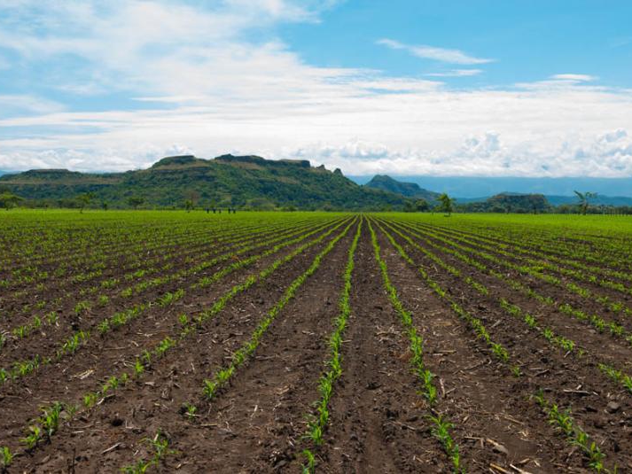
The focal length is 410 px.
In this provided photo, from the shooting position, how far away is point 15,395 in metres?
6.76

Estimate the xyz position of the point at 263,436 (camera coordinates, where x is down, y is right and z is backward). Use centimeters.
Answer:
(274, -71, -562)

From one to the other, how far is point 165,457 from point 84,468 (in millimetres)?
896

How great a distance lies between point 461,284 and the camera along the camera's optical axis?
15.8m

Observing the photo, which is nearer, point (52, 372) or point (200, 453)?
point (200, 453)

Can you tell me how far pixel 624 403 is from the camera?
6272 mm

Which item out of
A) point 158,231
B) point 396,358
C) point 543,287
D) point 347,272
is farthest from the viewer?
point 158,231

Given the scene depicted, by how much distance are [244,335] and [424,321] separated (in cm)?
481

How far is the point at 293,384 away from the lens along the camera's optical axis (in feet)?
23.6

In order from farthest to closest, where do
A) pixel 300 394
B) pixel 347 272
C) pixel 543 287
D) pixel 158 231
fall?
pixel 158 231 > pixel 347 272 > pixel 543 287 > pixel 300 394

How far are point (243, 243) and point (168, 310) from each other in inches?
772

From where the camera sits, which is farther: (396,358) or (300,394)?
(396,358)

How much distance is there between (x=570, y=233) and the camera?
139ft

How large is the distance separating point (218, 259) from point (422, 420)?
1774 cm

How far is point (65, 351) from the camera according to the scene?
28.1 feet

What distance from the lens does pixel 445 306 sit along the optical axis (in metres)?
12.5

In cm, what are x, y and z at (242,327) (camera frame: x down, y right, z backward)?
(233, -188, -1052)

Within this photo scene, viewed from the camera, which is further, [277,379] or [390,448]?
[277,379]

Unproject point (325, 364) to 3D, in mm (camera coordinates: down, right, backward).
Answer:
(2523, 198, -8020)

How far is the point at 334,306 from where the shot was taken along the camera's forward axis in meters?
12.6

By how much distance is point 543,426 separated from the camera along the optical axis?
5.73 meters

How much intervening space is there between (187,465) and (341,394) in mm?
2651

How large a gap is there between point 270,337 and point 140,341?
2.93m
